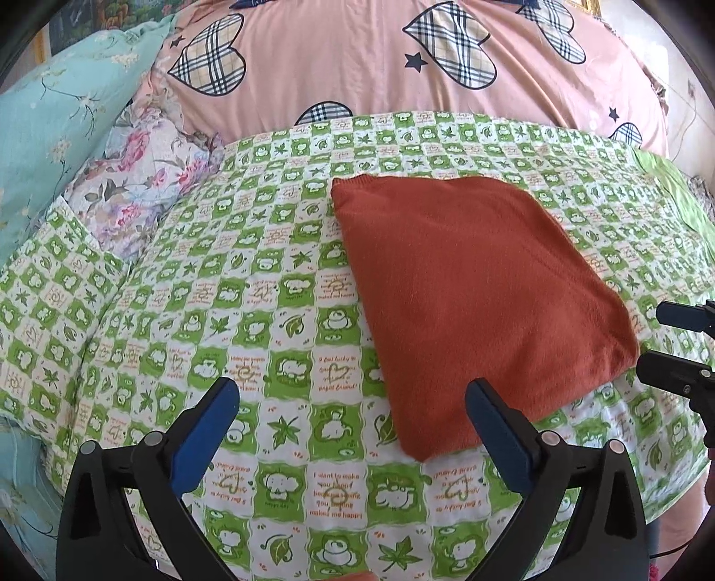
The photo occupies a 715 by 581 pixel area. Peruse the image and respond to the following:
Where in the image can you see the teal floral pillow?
[54, 116]

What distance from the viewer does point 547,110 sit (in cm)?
38.5

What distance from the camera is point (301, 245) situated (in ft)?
1.06

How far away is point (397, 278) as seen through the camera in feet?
0.73

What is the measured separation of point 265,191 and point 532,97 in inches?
23.29

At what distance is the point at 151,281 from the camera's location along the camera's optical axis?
32.4 cm

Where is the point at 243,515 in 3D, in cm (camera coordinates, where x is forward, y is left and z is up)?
(14.1, 7.7, -15.4)

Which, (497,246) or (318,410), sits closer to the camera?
(318,410)

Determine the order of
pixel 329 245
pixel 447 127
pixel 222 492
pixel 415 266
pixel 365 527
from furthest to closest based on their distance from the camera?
pixel 447 127 → pixel 329 245 → pixel 415 266 → pixel 222 492 → pixel 365 527

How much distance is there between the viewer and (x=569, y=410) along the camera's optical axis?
0.16 meters

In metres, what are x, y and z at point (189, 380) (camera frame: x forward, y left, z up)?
(0.220, 0.152, -0.075)

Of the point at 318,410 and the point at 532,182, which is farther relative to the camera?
the point at 532,182

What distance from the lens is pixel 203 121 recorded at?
454 millimetres

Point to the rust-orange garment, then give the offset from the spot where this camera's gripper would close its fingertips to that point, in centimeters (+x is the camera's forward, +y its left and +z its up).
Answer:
(474, 295), offset (7.0, -9.6, 3.9)

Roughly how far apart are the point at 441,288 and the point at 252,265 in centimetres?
21.3

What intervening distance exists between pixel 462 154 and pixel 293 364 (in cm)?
43.1

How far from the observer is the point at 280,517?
141 millimetres

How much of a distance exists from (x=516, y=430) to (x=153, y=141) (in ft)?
2.21

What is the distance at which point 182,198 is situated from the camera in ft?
1.50
